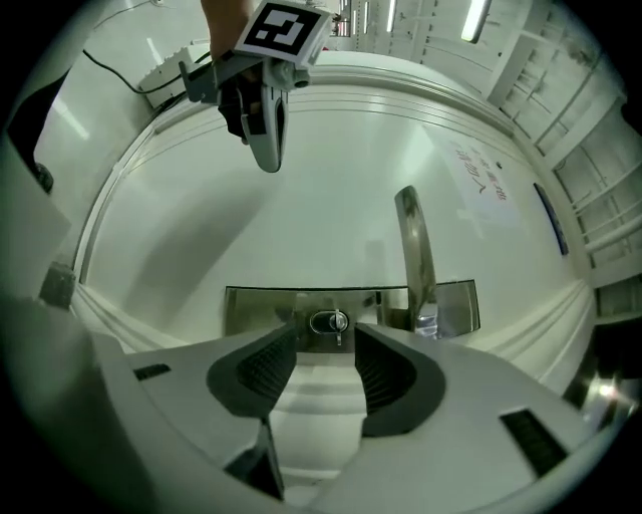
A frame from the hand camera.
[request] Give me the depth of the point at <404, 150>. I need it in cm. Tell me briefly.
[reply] Estimated at 25.2 centimetres.
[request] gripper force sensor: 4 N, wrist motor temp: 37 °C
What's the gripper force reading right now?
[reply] The gripper force sensor reads 4 N.
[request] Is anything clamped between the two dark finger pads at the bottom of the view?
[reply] No, the gap between the pads is empty.
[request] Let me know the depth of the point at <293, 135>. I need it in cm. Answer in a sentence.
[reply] I'd estimate 27.1 centimetres.
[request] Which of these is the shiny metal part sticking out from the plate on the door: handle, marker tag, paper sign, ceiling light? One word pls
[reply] Handle
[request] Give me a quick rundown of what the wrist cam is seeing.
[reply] The camera faces a white door with a metal lock plate and a shiny lever handle, with the gripper's dark ridged finger pads in front. A second gripper carrying a black-and-white square marker comes in from the top, near someone's hand or arm. A paper sign with red characters is on the door, and lit ceiling lights show at the upper right.
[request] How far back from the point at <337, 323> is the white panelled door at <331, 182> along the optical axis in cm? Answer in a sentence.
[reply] It's 7.1 centimetres farther away.
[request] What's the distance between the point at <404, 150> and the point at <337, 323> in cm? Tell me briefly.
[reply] 33.8 centimetres or so.
